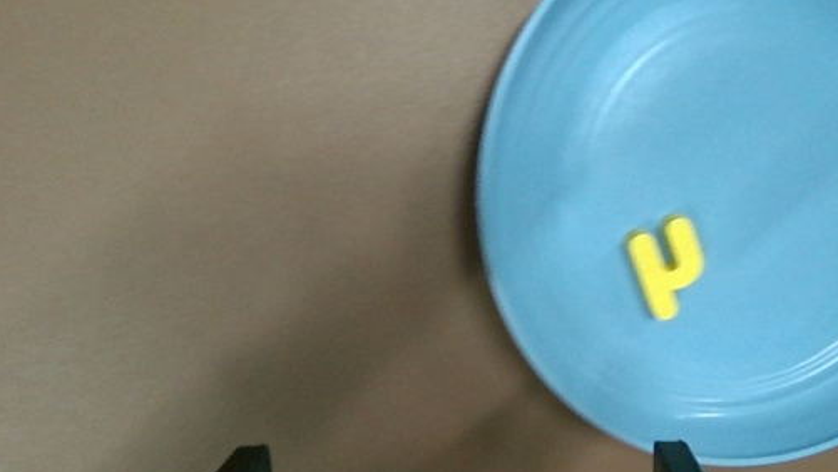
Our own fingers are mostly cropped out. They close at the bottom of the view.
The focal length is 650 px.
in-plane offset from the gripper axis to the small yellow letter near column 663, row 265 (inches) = 2.6 to the right, 1.4 up
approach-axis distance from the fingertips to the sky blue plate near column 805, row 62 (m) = 0.077
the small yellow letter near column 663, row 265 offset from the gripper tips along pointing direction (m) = 0.072
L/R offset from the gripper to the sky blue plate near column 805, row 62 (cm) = 11.8 to the right
